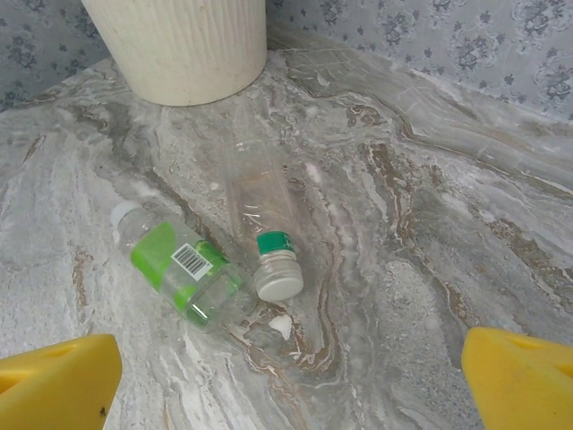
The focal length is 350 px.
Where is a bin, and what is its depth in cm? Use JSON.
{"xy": [180, 46], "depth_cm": 41.1}
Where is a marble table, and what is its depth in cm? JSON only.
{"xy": [430, 179], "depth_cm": 38.7}
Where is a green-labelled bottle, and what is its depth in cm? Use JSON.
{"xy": [183, 270], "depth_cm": 27.3}
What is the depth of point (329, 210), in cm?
37.0
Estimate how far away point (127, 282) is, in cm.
33.3
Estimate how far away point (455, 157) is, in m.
0.41
